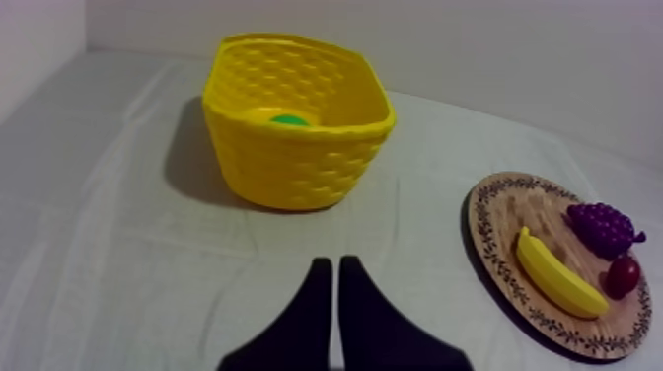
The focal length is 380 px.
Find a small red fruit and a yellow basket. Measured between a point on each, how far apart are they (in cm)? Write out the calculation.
Small red fruit: pixel (623, 278), depth ≈ 38.0 cm
Yellow basket: pixel (293, 167), depth ≈ 34.6 cm
Difference across the image ≈ 43.8 cm
Depth difference = 38.0 - 34.6 = 3.4 cm
Straight-line distance = √(difference across the image² + depth difference²) = √(43.8² + 3.4²) = 43.9 cm
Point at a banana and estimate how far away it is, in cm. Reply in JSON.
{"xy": [567, 290], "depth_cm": 35.3}
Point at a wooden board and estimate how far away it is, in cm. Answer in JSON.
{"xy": [516, 200], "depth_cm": 50.7}
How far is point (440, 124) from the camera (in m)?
0.651
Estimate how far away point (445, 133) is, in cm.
62.8
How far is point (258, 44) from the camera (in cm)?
47.9
